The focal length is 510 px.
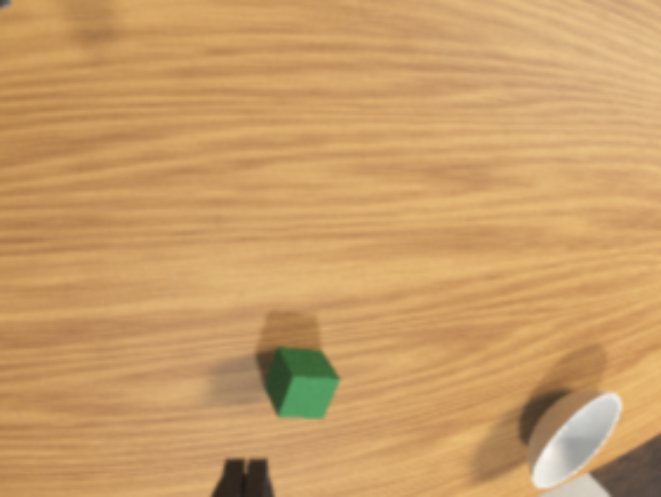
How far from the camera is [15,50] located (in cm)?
16.1

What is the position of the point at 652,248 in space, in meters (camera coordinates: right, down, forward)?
(0.275, -0.001, 0.378)

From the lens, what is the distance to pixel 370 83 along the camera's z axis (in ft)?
0.74

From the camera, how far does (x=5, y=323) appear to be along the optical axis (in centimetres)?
20.2

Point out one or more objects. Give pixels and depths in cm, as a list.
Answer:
- cube [302,382]: 24.6 cm
- bowl [575,436]: 42.9 cm

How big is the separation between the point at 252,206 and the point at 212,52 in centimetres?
7.1

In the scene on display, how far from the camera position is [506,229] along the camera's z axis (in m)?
0.30

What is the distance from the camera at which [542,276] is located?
0.33 m

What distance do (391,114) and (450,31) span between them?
52 mm

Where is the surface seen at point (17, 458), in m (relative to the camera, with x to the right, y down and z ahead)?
(-0.172, 0.118, 0.231)

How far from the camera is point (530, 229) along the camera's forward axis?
12.00 inches

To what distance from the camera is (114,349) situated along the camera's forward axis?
9.02 inches

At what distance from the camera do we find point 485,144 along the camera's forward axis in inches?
10.44
